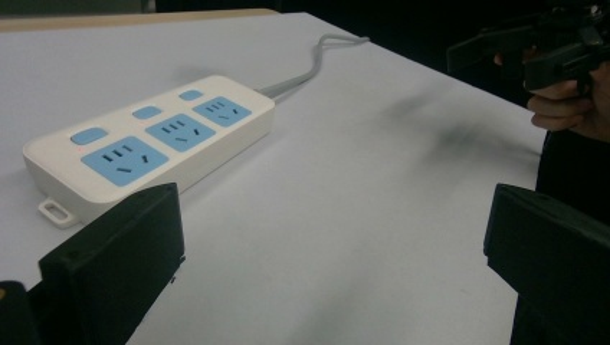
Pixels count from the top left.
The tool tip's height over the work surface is 3.4in.
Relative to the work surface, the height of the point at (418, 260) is 0.0in.
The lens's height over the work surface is 6.3in.
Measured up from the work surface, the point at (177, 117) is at 1.1in.
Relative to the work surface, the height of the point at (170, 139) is 1.1in.
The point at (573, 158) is 1.1in above the work surface.
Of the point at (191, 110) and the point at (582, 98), the point at (582, 98) is higher.
